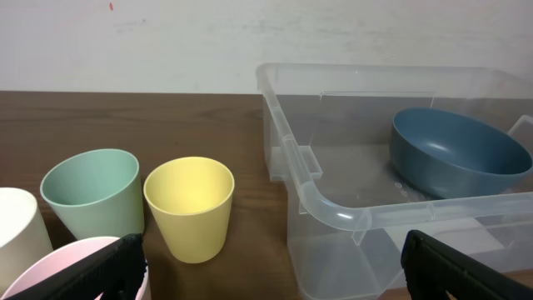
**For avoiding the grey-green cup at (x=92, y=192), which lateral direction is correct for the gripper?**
right

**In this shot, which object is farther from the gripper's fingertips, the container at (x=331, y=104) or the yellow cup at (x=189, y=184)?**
container

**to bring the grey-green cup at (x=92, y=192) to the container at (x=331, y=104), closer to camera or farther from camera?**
farther

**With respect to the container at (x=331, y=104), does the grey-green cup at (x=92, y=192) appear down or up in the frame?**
down

